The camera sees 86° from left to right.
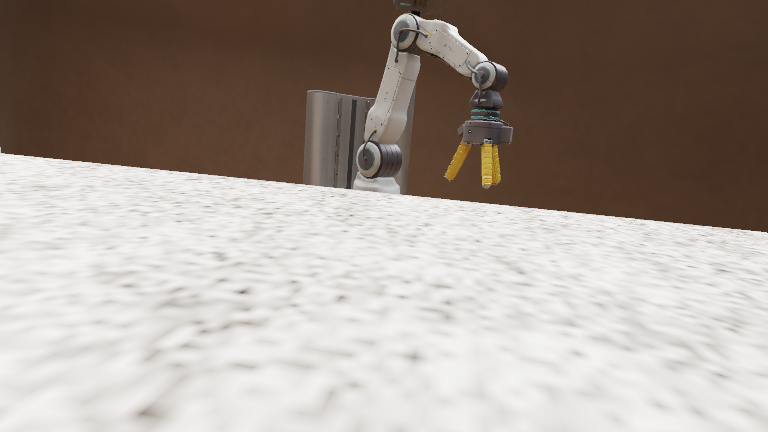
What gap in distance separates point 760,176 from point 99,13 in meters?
5.17

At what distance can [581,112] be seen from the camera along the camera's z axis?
294.9cm

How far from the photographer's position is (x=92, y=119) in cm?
359.6

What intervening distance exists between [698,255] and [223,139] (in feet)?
11.74

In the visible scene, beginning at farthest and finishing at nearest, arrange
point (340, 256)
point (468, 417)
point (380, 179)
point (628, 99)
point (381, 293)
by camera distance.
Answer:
point (628, 99)
point (380, 179)
point (340, 256)
point (381, 293)
point (468, 417)

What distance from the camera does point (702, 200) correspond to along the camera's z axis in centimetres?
291.7

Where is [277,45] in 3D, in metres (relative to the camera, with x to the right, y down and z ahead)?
(-0.832, -1.331, 3.223)

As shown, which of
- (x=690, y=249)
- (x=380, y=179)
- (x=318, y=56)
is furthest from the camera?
(x=318, y=56)

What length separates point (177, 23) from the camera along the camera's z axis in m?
3.32

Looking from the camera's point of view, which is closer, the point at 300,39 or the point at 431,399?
the point at 431,399

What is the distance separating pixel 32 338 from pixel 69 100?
451.2cm

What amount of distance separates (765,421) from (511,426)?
6.2cm

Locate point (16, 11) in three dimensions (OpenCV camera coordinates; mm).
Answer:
(-3152, -1754, 3539)

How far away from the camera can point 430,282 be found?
0.558ft

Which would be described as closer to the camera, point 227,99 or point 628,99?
point 628,99

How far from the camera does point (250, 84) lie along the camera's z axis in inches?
130.36

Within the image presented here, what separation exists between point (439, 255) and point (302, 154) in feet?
10.64

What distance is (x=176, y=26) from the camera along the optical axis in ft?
10.92

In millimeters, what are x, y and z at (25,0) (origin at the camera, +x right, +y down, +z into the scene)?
(-3047, -1832, 3508)

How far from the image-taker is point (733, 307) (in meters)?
0.17

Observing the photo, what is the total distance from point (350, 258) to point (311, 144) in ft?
3.67

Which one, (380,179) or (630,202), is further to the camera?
(630,202)

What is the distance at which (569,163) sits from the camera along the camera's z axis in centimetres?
302.0
